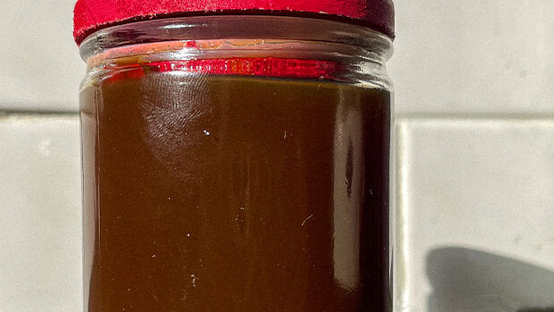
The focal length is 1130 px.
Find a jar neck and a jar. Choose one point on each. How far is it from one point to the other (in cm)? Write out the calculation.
Jar neck: pixel (243, 44), depth ≈ 27.7 cm
Jar: pixel (235, 224), depth ≈ 27.2 cm
Gap in the image plane ≈ 4.4 cm
Depth gap = 27.7 - 27.2 = 0.5 cm
Distance = sqrt(gap in the image plane^2 + depth gap^2) = sqrt(4.4^2 + 0.5^2) = 4.4 cm
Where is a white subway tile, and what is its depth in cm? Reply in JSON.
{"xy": [32, 217], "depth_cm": 42.2}
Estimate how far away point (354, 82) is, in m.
0.289
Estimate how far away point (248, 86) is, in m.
0.272
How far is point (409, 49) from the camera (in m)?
0.469
